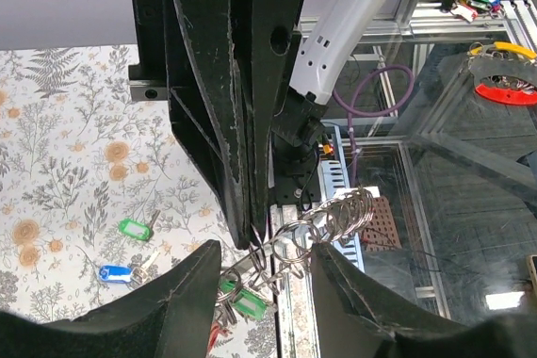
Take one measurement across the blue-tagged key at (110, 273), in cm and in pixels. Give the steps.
Real span ≈ 4.5 cm
Edges: (99, 273), (131, 275)
Span in pixels = √((131 − 99)² + (275 − 273)²) = 32 px
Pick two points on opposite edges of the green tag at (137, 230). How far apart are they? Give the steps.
Real span ≈ 5.4 cm
Edges: (118, 224), (151, 235)
Span in pixels = √((151 − 118)² + (235 − 224)²) = 35 px
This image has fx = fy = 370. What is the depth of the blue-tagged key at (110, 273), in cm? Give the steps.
Depth = focal length × real span / span in pixels = 370 × 4.5 / 32 = 52.0 cm
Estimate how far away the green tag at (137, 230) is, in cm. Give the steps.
Depth = focal length × real span / span in pixels = 370 × 5.4 / 35 = 57.1 cm
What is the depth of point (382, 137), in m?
0.629
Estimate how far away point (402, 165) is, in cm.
60.7
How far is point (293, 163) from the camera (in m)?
0.587
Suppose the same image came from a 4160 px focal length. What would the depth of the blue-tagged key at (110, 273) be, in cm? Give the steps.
Depth = focal length × real span / span in pixels = 4160 × 4.5 / 32 = 585.0 cm
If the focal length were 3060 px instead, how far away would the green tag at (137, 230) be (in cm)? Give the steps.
Depth = focal length × real span / span in pixels = 3060 × 5.4 / 35 = 472.1 cm
